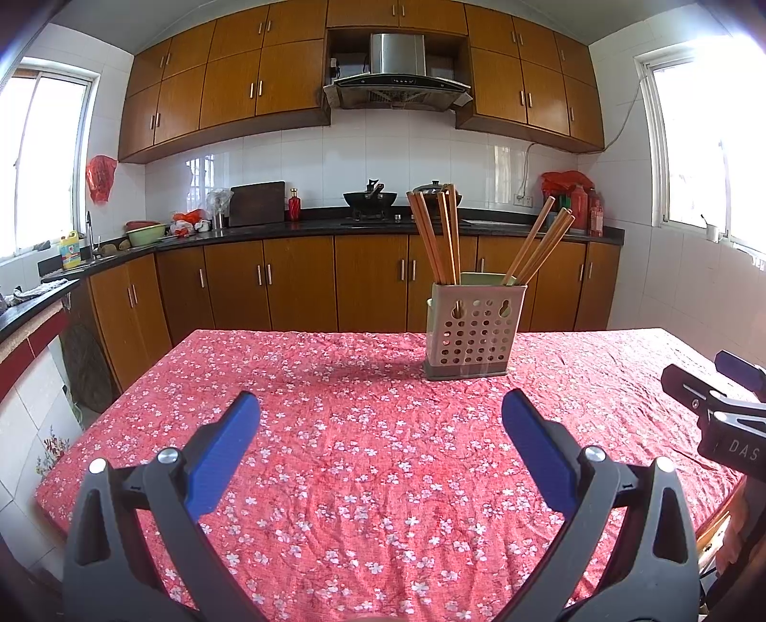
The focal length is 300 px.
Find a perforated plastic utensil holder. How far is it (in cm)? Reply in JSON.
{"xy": [474, 316], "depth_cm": 37.9}
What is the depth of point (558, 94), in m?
1.345
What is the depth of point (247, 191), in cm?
177.8
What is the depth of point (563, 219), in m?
0.306
